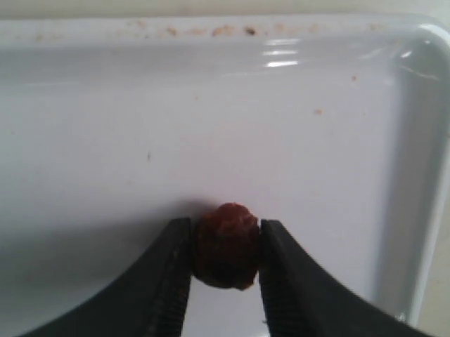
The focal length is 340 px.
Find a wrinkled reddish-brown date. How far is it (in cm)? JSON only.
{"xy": [226, 244], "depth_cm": 10.9}
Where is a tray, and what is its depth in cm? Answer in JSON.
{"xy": [106, 126], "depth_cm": 10.4}
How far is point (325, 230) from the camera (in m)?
0.143
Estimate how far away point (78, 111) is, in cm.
10.0
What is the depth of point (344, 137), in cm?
13.0
